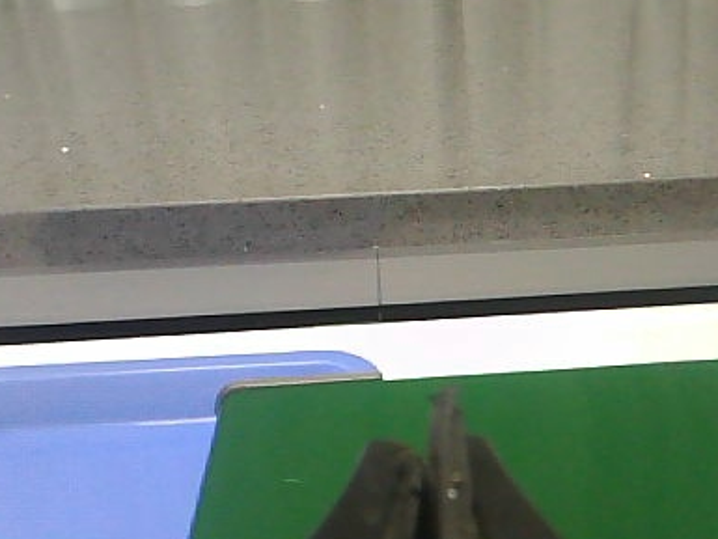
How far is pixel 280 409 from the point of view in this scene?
415 mm

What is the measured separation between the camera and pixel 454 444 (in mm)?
114

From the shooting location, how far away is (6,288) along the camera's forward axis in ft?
1.950

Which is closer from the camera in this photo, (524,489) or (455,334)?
(524,489)

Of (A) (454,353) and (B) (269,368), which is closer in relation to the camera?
(B) (269,368)

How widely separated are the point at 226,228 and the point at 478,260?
0.160m

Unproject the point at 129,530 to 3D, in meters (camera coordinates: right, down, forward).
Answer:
(-0.108, 0.124, 0.445)

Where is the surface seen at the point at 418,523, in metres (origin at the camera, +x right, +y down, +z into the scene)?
(0.006, 0.026, 0.095)

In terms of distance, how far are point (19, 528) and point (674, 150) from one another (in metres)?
0.444

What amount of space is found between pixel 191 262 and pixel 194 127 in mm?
143

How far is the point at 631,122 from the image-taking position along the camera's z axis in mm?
646

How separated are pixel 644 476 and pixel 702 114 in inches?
14.78

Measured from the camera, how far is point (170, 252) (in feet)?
1.915

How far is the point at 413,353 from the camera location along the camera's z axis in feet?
1.883

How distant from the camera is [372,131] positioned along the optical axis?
0.663 m

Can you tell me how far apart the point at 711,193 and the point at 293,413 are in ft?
1.018

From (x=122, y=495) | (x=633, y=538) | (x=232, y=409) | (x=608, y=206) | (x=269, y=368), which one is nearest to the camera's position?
(x=633, y=538)

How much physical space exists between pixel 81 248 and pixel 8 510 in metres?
0.176

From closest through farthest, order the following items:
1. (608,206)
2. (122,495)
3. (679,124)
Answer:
(122,495)
(608,206)
(679,124)

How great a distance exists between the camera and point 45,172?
621 mm

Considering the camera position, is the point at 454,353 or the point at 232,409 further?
the point at 454,353

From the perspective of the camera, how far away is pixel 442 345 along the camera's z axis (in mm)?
578

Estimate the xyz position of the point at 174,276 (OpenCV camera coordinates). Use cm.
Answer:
(-11.6, 0.5, 59.3)
